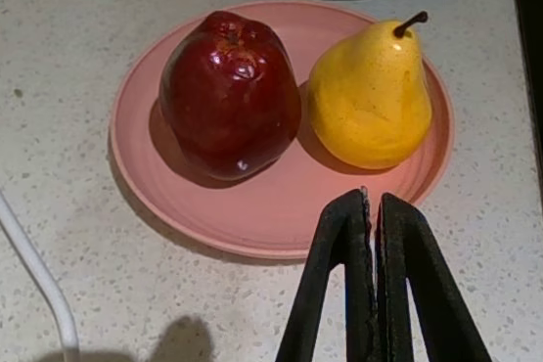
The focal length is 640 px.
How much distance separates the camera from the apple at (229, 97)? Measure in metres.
0.308 metres
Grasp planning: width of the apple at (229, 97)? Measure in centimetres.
6.9 centimetres
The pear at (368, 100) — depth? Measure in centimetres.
32.4 centimetres
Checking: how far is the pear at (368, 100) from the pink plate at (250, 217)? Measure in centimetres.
8.6 centimetres
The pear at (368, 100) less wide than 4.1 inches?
yes
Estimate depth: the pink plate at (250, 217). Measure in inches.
13.4 inches
